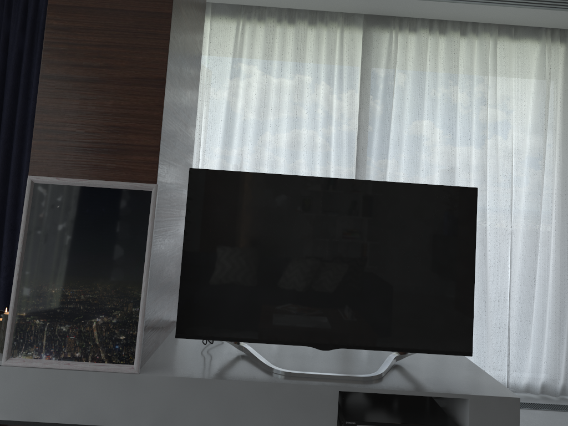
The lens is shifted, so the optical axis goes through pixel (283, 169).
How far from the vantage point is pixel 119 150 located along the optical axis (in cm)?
192

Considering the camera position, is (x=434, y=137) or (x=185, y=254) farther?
(x=434, y=137)

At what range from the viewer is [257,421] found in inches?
70.5

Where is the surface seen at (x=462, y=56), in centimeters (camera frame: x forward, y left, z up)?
(355, -130, 82)

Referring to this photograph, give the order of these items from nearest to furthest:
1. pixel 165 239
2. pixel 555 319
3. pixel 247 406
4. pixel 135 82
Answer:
pixel 247 406, pixel 135 82, pixel 165 239, pixel 555 319

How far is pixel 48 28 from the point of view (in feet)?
6.41

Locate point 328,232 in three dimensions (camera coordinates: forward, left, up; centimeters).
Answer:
(206, -19, -27)

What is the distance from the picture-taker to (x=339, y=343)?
79.6 inches

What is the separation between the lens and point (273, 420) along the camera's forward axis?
1.79 meters

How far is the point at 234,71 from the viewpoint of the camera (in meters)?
3.44

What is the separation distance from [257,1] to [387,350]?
2.39 metres

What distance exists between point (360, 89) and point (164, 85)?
6.09 ft

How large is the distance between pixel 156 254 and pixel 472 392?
4.36ft

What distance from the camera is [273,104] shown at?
3.51m

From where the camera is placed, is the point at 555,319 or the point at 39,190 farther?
the point at 555,319

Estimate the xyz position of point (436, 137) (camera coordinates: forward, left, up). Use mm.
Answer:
(3497, -1091, 224)

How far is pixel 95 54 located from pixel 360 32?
7.02 ft

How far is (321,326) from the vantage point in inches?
79.8

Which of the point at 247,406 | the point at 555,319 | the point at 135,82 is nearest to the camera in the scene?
the point at 247,406

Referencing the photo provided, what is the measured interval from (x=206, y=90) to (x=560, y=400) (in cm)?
321

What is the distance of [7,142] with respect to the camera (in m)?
3.31

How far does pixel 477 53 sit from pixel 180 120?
2.34m

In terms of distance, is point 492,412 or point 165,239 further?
point 165,239
